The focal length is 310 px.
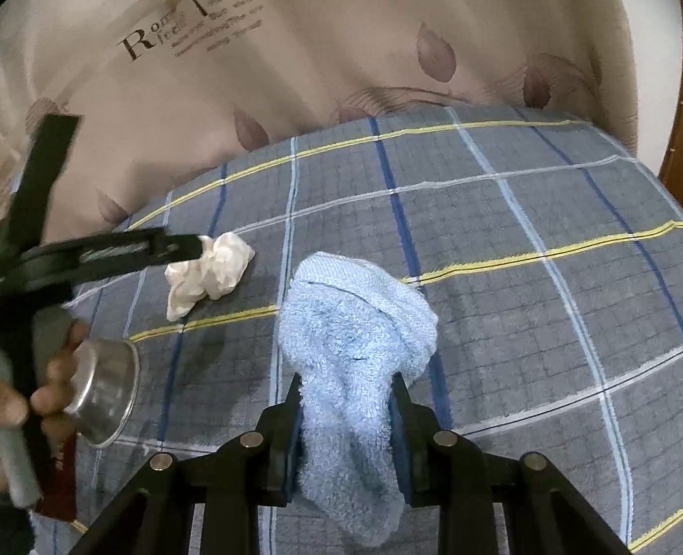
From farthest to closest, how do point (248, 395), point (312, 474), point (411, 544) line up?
point (248, 395) → point (411, 544) → point (312, 474)

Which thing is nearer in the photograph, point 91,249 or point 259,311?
point 91,249

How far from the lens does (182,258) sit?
187 mm

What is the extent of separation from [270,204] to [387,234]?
14.7 centimetres

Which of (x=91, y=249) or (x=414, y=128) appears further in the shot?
(x=414, y=128)

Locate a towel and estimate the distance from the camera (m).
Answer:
(355, 343), 0.106 m

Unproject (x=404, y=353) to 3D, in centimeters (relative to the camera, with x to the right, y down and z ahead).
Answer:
(2.3, 2.7, 10.7)

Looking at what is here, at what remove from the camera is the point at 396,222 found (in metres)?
0.257

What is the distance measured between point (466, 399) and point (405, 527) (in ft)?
0.261

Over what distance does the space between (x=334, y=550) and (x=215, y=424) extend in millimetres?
119

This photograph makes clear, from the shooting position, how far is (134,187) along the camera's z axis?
1.308 ft

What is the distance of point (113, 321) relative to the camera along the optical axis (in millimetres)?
301

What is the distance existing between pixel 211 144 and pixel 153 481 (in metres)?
0.434

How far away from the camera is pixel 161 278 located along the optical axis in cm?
31.4

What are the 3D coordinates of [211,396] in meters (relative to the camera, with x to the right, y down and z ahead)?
(-0.098, 0.087, 0.200)

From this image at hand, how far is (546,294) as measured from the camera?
176 mm

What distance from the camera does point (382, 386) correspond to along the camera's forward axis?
97 mm

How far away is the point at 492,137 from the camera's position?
12.02 inches
